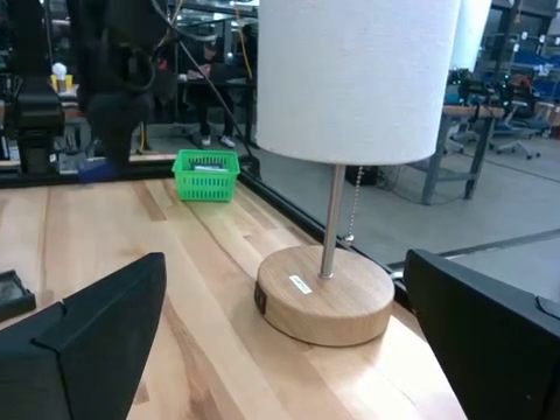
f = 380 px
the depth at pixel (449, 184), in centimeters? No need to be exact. 396 cm, roughly.
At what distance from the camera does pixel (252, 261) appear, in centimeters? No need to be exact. Roughly 48 cm.
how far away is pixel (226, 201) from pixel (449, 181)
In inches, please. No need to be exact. approx 130 in
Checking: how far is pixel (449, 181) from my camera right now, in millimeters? It's about 3512 mm away.
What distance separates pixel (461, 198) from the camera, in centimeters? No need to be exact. Roughly 361 cm from the viewpoint.
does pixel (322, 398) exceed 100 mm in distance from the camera Yes
